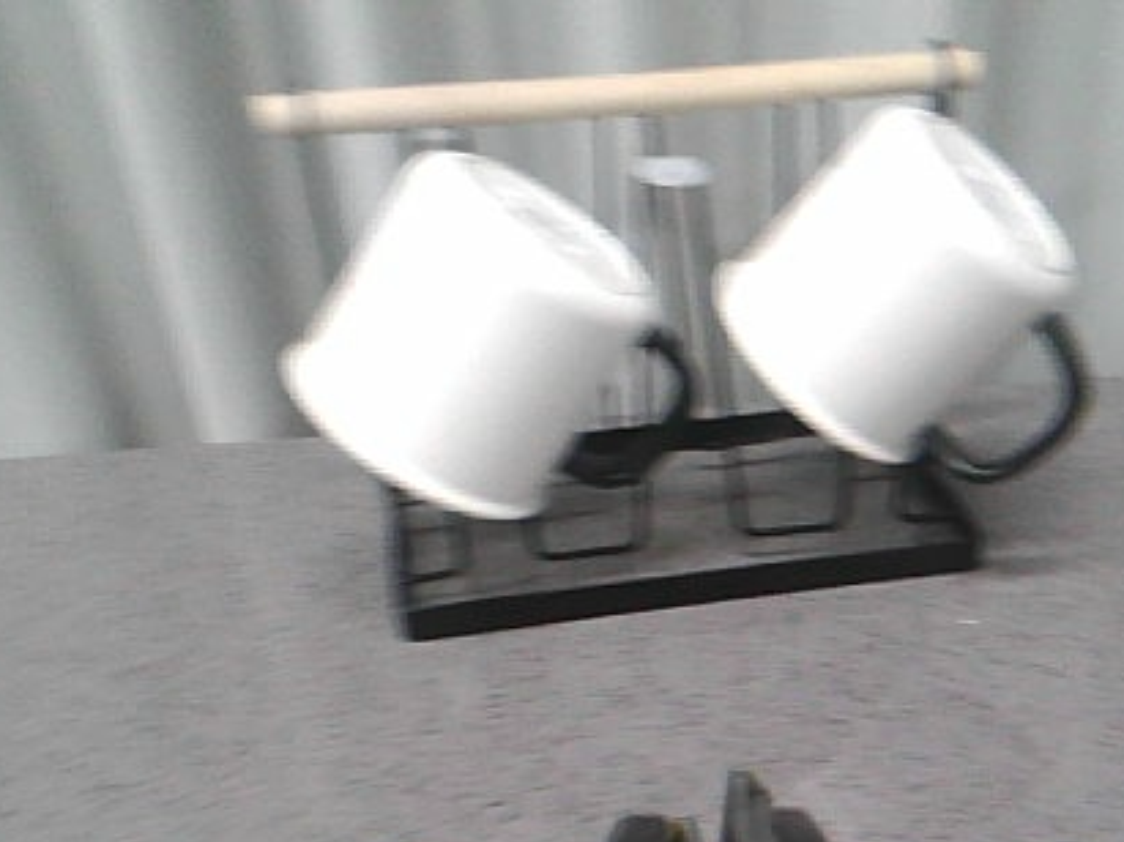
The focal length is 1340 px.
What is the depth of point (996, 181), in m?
0.445
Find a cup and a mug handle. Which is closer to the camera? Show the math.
Cup: pixel (466, 340), depth: about 40.4 cm
Mug handle: pixel (944, 449), depth: about 47.7 cm
Compare the depths: 40.4 < 47.7
Closer: cup
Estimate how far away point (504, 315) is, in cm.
39.9
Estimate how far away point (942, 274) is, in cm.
42.1
